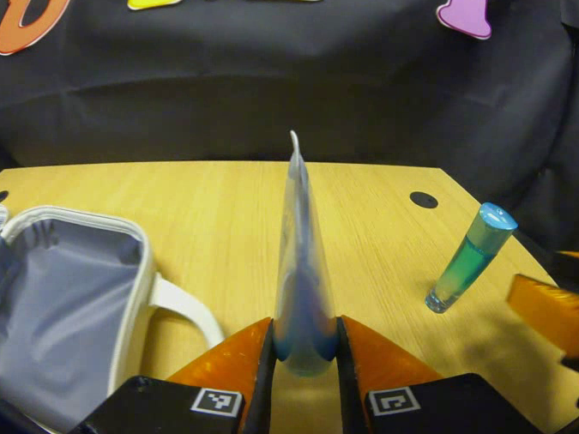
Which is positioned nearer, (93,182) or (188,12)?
(188,12)

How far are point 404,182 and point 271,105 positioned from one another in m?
0.290

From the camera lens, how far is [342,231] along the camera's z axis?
1.162 ft

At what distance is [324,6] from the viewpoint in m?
0.307

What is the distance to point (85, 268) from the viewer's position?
24.7cm

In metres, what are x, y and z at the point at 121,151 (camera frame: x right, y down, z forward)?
(-0.332, -0.139, 0.445)

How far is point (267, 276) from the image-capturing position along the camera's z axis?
0.943 feet

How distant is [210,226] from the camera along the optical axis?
34.7 cm

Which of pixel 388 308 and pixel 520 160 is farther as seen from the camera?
pixel 520 160

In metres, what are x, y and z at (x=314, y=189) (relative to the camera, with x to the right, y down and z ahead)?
(0.040, -0.049, 0.432)

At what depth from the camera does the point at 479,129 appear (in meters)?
0.467

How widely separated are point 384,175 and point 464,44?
359 millimetres

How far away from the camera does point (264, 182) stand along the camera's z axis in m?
0.445

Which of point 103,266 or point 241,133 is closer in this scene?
point 103,266

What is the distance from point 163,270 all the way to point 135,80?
0.356 metres

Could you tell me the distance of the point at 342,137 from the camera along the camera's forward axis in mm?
482

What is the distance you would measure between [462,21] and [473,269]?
0.511 meters
